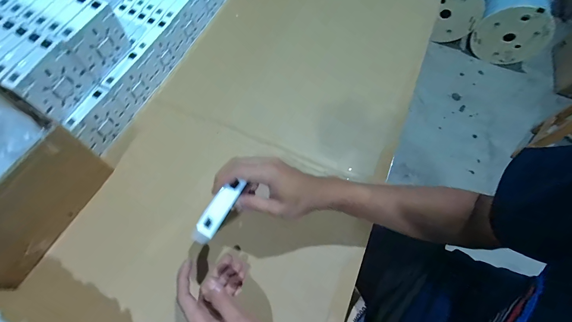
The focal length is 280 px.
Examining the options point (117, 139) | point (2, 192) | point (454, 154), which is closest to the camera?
point (2, 192)

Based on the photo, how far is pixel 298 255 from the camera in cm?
45.4

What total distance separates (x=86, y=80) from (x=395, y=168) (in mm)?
1289

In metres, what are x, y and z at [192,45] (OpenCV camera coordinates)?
(-0.203, -0.251, 0.616)

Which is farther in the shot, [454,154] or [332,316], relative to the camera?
[454,154]

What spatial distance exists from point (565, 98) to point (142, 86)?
2181 millimetres

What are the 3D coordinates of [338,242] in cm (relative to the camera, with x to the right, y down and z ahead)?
(8.4, 13.1, 45.7)

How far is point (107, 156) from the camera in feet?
1.631

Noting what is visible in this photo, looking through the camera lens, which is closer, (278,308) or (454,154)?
(278,308)

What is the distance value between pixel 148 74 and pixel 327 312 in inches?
20.04

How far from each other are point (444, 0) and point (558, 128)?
0.854 metres

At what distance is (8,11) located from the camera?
0.384 metres

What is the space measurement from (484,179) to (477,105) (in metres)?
0.454

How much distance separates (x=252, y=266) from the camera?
0.437 meters

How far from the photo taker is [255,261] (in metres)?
0.441

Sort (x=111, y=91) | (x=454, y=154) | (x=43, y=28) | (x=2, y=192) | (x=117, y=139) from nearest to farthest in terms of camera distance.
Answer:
(x=2, y=192), (x=43, y=28), (x=111, y=91), (x=117, y=139), (x=454, y=154)

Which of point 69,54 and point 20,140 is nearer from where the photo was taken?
point 20,140

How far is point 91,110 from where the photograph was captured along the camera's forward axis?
44.3cm

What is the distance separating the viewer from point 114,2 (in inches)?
20.43

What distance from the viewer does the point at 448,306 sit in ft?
1.292

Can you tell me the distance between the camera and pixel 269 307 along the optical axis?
41.8cm

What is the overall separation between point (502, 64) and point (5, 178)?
88.99 inches

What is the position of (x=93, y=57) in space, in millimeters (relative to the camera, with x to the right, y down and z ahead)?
(-288, -155, 425)
